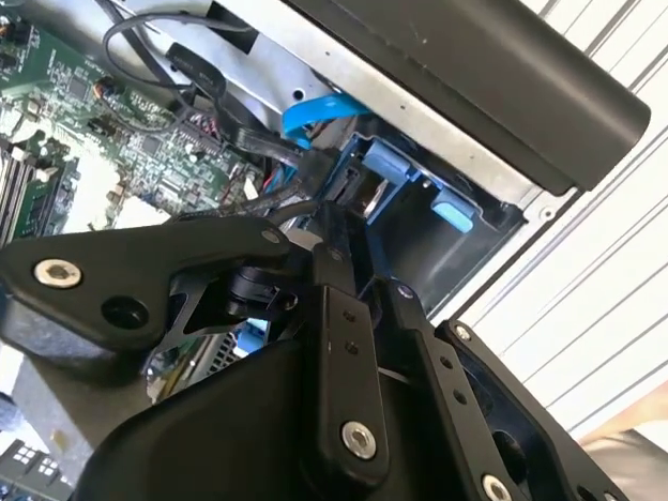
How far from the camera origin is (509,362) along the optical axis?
368 mm

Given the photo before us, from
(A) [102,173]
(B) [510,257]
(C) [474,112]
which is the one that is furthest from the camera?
(A) [102,173]

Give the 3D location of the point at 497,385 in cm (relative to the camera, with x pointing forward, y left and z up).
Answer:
(10.4, -4.0, -3.3)

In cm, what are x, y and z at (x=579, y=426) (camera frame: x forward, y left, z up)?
(39.2, -22.8, -16.4)

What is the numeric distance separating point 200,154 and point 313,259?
0.732 ft

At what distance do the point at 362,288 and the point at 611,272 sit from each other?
27.1 centimetres

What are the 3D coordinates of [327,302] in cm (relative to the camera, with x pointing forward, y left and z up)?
(9.4, 0.2, -1.1)

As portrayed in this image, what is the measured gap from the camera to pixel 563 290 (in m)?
0.33

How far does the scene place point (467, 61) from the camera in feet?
0.41

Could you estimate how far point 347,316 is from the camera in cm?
9.4

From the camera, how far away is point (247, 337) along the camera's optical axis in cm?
19.5

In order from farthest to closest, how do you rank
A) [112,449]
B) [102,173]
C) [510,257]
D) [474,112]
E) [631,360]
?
[631,360] > [102,173] > [510,257] > [474,112] > [112,449]

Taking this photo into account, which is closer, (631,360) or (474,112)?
(474,112)

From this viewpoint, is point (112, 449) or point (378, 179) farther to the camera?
point (378, 179)

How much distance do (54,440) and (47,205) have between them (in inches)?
12.94

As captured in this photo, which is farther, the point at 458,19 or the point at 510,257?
the point at 510,257

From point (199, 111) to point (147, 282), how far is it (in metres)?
0.24

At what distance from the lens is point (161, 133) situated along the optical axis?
0.974 ft

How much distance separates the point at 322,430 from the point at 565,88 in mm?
124

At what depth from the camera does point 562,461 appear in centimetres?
8.5

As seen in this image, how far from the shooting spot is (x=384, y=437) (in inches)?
2.71

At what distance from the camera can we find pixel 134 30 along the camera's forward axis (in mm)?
284

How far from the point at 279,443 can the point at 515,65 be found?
0.12 meters
